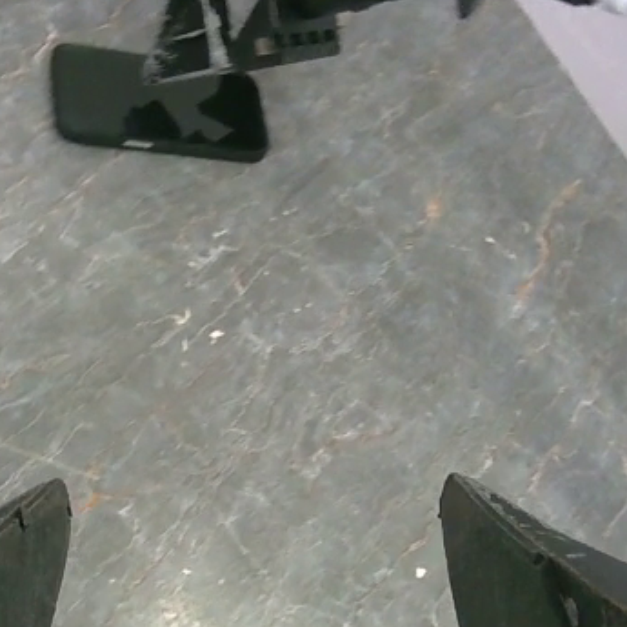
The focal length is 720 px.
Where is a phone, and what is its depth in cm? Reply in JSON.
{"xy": [209, 119], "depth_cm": 50.3}
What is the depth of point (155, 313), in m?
0.450
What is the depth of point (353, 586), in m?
0.442
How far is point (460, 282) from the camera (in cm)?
55.9
